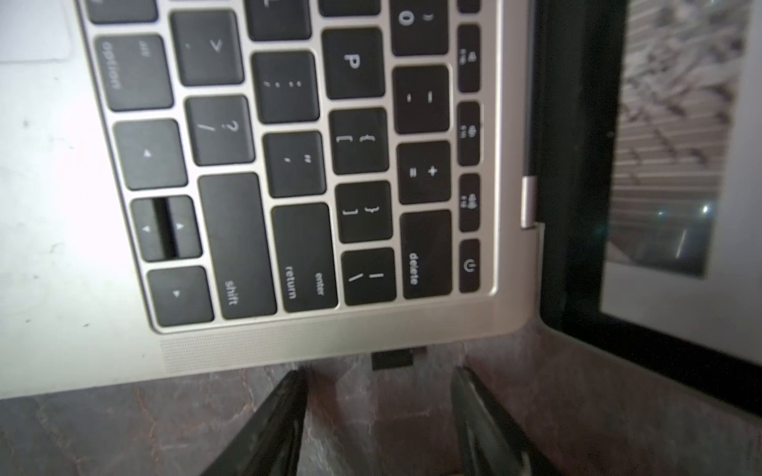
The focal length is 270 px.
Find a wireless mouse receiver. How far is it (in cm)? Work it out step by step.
Location: (391, 359)
Edges: (371, 362), (413, 357)
Size in the image = sqrt((413 - 371)^2 + (362 - 357)^2) = 42 px
True size: about 1.5 cm
Distance = focal length * true size / size in the image = 270 * 1.5 / 42 = 9.6 cm
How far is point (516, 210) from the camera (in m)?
0.084
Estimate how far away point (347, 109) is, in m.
0.075
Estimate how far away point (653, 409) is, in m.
0.116
